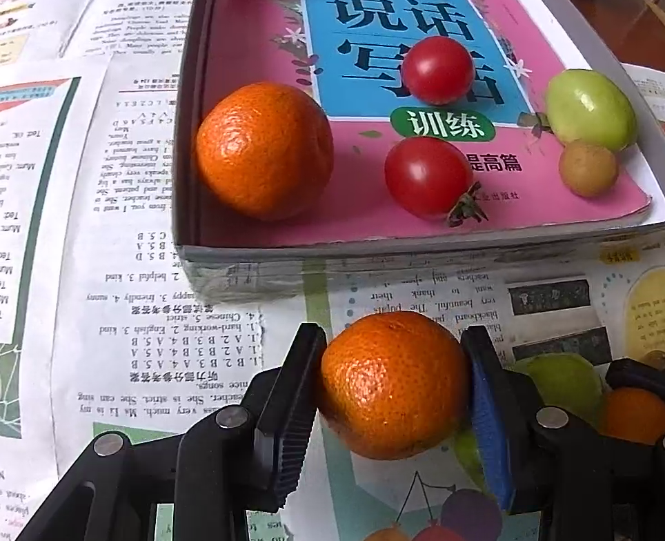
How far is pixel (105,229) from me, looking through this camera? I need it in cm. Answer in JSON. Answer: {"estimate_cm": 14.1}
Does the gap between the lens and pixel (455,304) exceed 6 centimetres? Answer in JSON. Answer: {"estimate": true}
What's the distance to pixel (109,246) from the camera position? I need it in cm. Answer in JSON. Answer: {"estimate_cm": 13.9}
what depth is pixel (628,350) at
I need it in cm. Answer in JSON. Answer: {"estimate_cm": 15.7}
